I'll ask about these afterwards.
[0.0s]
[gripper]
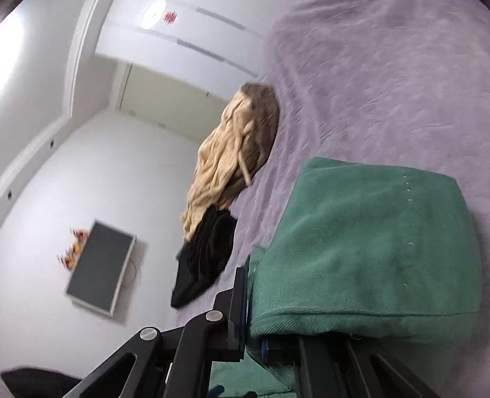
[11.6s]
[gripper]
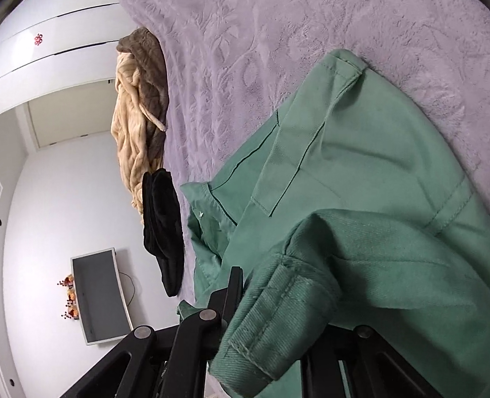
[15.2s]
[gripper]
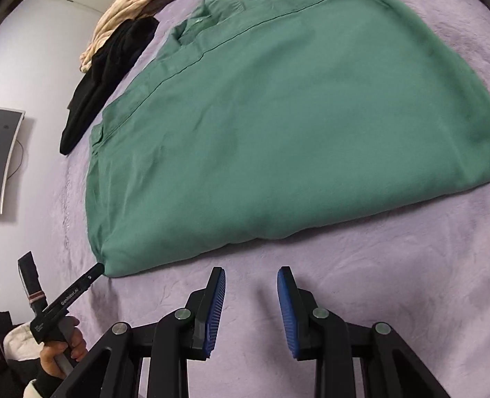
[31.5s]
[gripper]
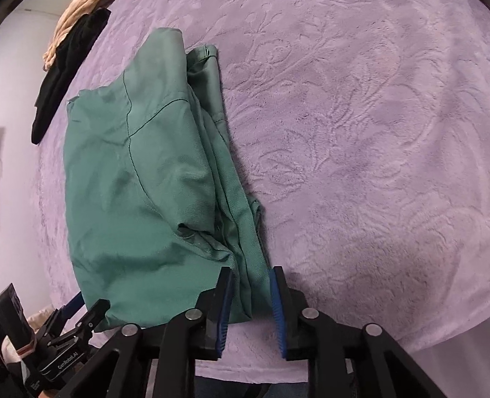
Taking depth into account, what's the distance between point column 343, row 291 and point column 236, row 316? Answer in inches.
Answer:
2.6
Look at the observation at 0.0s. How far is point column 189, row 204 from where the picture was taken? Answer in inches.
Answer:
35.5
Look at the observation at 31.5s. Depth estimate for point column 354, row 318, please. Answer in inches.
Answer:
4.2
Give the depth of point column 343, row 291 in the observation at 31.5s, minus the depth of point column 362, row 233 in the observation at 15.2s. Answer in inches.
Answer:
-0.9
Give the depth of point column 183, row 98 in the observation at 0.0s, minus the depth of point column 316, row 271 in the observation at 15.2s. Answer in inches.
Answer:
83.4
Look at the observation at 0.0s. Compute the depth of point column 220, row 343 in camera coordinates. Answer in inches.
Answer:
2.4
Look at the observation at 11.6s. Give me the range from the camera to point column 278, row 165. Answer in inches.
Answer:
5.5
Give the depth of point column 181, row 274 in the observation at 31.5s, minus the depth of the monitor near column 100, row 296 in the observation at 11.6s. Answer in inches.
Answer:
-40.7
